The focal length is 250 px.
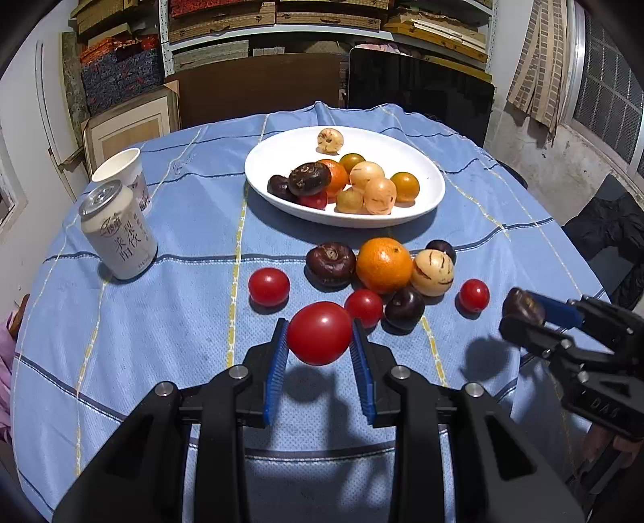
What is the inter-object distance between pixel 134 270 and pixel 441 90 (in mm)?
1710

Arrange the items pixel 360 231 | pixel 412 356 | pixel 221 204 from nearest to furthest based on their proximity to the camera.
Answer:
1. pixel 412 356
2. pixel 360 231
3. pixel 221 204

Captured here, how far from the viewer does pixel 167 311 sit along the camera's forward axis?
0.186 metres

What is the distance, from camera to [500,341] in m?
0.171

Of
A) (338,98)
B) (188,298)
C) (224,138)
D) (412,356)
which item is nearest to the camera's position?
(412,356)

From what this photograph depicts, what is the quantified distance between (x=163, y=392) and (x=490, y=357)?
0.227m

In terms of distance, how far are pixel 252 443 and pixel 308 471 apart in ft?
0.133

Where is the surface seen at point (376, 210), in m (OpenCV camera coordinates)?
(0.058, -0.055, 0.238)

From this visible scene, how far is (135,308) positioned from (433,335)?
26.7 centimetres

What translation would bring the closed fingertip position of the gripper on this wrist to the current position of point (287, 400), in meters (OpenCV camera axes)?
(-0.020, 0.057, 0.019)

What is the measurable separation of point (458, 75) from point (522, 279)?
4.650ft

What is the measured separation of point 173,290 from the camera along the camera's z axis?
0.199 meters

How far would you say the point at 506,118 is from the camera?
1.040 metres

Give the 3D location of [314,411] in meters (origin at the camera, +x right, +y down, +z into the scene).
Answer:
(-0.003, 0.097, 0.145)

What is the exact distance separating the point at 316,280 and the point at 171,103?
4.119 ft

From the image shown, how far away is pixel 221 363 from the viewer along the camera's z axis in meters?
0.162

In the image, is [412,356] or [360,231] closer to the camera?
[412,356]

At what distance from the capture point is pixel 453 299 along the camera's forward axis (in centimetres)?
20.4

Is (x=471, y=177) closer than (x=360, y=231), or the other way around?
(x=360, y=231)

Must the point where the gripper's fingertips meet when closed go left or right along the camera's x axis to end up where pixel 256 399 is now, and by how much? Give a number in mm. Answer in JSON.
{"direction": "left", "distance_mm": 19}

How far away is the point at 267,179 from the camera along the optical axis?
29.1 cm

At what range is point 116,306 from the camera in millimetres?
181

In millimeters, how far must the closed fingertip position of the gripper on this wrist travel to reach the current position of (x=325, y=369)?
52

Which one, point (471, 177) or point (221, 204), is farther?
point (471, 177)

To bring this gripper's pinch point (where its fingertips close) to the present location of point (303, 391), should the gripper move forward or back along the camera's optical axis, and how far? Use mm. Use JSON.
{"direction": "forward", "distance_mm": 23}

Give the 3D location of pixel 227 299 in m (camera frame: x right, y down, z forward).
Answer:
(-0.077, 0.029, 0.198)

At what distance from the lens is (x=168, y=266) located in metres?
0.216
